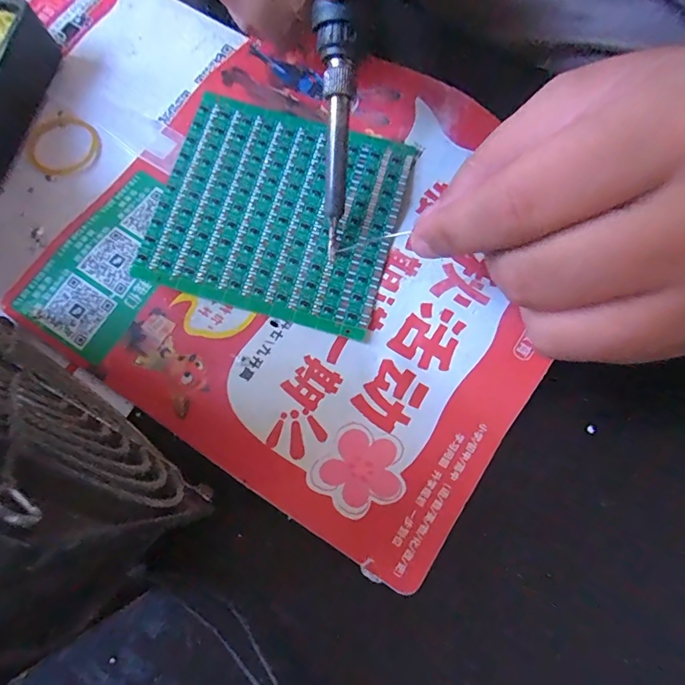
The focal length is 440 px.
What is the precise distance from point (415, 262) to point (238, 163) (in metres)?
0.090

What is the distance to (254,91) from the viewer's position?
216mm

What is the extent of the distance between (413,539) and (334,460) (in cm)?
4.1

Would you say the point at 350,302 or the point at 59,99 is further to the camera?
the point at 59,99

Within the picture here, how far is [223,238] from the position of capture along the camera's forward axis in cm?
19.0

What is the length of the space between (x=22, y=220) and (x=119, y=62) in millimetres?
95

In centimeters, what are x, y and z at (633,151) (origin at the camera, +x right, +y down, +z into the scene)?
(6.6, -4.3, 10.7)

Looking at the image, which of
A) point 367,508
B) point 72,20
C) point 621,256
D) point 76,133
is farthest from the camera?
point 72,20

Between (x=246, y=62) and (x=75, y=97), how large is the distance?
0.084m

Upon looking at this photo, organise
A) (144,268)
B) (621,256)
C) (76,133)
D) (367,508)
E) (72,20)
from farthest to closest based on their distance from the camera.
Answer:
(72,20)
(76,133)
(144,268)
(367,508)
(621,256)

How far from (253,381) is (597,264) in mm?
119

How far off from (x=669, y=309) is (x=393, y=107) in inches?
6.01

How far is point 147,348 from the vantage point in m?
0.176

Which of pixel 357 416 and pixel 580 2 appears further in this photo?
pixel 580 2

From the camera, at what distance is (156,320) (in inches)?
7.05

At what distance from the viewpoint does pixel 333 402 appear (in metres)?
0.171

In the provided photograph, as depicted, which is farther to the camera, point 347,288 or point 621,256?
point 347,288

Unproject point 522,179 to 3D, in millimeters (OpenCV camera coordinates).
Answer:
(47, -42, 121)

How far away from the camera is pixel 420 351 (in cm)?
18.1

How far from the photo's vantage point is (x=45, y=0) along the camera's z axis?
0.235 metres

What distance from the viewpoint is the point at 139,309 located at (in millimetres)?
180

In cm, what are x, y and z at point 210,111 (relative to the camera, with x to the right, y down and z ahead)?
(-6.0, -10.4, 20.7)

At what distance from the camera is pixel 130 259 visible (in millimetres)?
185
